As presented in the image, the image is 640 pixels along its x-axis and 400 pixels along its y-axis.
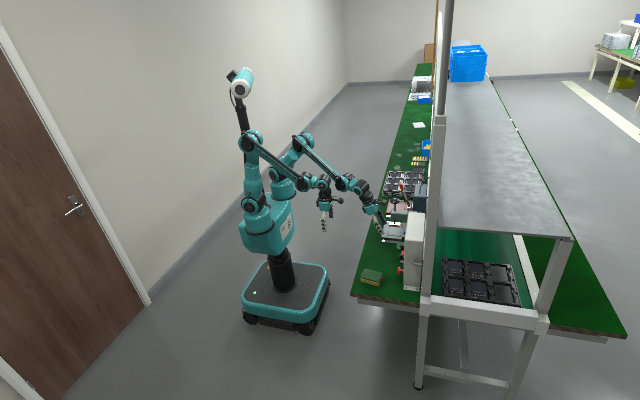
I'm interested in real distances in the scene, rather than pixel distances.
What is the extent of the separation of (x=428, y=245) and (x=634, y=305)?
191.4 cm

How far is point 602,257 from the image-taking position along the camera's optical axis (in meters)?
2.554

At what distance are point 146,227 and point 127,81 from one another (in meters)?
1.090

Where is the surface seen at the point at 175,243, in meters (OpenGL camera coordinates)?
(-1.277, -0.384, -2.899)

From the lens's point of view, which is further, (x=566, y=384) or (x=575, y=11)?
(x=575, y=11)

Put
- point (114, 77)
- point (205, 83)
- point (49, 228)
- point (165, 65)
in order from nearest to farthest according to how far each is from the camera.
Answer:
point (49, 228) < point (114, 77) < point (165, 65) < point (205, 83)

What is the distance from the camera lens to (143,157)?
8.247ft

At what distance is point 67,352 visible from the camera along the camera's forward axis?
2062 mm

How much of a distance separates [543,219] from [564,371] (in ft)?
4.026

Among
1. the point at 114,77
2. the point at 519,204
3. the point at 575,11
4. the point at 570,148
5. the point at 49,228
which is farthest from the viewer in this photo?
the point at 575,11

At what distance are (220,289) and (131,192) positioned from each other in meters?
1.019

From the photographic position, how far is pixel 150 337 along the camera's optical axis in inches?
93.30

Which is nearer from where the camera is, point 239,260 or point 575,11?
point 239,260

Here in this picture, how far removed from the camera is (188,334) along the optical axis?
2356 millimetres

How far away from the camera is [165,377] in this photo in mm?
2091

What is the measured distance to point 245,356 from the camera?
2.157m

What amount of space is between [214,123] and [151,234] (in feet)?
4.205

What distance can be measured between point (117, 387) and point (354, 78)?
779.2cm

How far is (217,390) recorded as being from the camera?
78.05 inches

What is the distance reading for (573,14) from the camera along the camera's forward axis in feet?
20.967

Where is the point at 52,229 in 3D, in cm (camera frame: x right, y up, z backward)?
(-157.6, -17.4, -193.2)

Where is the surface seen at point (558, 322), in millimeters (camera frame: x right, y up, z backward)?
(945, -485, -1299)

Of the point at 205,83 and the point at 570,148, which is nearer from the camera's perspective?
the point at 205,83
